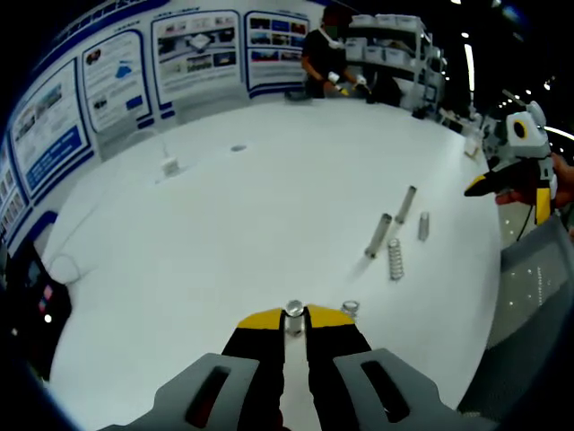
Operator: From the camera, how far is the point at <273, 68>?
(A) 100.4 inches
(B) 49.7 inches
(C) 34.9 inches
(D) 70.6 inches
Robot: (D)
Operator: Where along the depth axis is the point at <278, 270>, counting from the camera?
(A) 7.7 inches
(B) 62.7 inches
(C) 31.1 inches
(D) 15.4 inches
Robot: (A)
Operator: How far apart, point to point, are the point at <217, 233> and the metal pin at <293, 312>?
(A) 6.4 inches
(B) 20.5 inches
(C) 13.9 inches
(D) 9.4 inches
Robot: (A)
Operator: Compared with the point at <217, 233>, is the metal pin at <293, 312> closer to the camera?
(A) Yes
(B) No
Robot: (A)
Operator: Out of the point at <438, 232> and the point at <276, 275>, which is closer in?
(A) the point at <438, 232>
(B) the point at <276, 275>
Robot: (B)
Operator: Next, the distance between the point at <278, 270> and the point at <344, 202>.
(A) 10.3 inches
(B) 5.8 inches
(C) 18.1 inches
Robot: (B)
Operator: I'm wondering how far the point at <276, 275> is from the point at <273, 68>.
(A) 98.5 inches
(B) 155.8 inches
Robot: (A)
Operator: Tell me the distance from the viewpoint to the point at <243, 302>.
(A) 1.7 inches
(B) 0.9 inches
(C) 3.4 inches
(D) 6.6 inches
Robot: (D)
